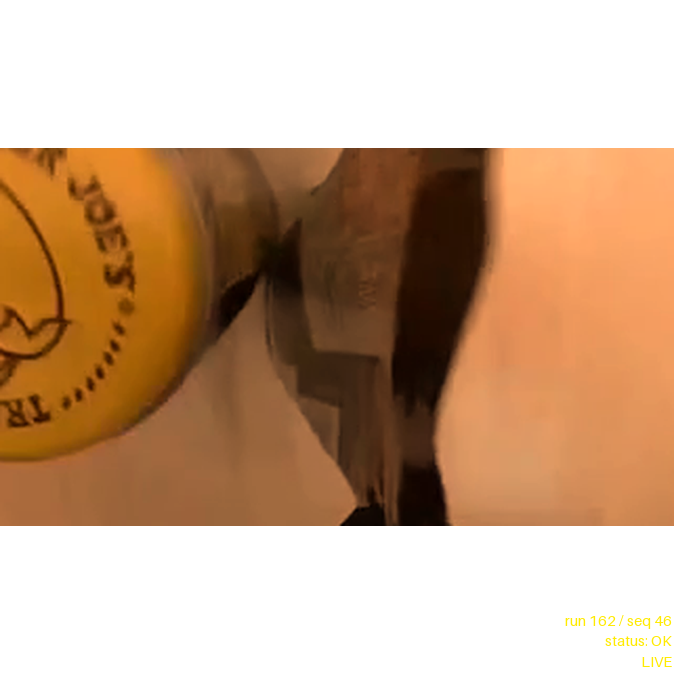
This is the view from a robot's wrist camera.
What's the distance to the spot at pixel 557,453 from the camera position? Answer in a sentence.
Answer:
The spot at pixel 557,453 sits about 19.9 cm away.
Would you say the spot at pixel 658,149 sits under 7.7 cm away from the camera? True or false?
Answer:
False.
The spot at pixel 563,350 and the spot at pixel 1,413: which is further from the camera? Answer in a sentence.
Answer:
That would be the spot at pixel 563,350.
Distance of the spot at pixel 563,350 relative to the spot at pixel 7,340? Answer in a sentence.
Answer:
It comes to 15.0 cm.
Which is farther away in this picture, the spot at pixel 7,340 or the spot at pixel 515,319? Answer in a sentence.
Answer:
The spot at pixel 515,319 is further away.
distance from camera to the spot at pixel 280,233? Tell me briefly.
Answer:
About 18.0 cm.
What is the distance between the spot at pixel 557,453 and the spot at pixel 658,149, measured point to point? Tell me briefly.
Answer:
approx 8.5 cm
